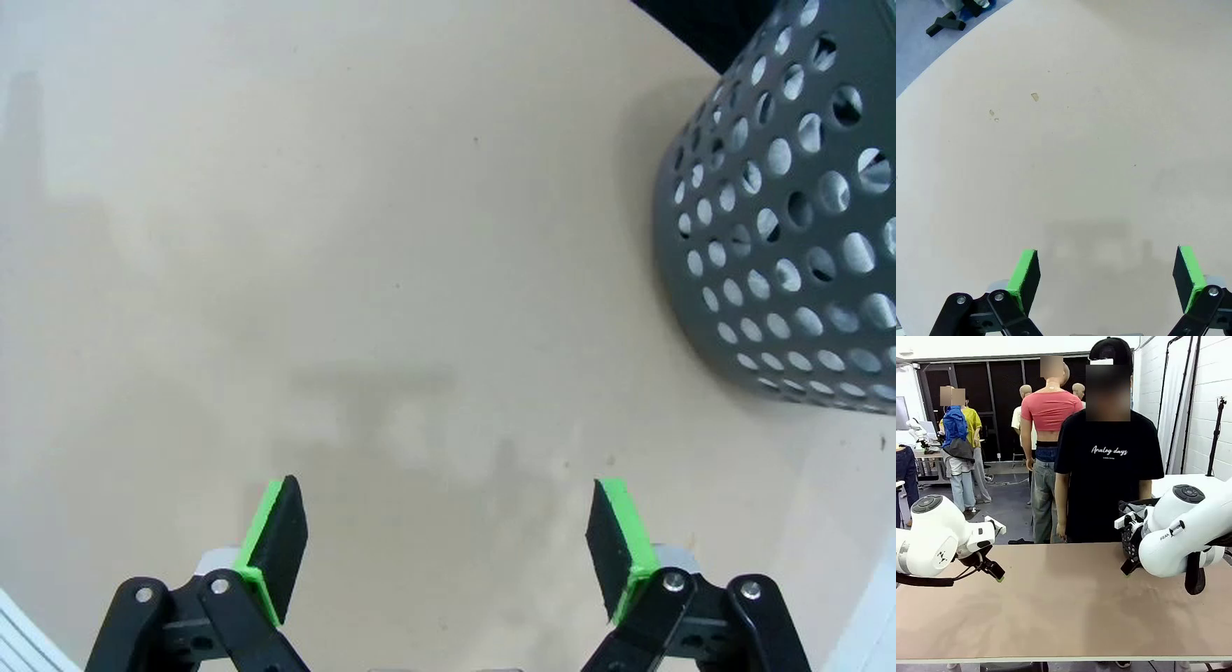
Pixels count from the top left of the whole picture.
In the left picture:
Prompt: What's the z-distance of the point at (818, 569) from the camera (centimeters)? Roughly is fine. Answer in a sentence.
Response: The depth of the point at (818, 569) is 28 cm.

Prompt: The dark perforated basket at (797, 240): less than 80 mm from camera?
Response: no

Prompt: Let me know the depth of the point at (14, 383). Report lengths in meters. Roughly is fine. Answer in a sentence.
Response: The camera sees the point at (14, 383) at a depth of 0.21 m.

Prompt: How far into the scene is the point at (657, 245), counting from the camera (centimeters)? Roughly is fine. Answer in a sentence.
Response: The point at (657, 245) lies at roughly 27 cm from the camera.

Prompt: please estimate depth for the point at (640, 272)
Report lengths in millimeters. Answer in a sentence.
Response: The camera is separated from the point at (640, 272) by 278 mm.

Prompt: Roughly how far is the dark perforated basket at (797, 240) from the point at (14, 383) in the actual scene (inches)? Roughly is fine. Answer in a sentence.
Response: distance from the dark perforated basket at (797, 240) to the point at (14, 383) is roughly 15 in

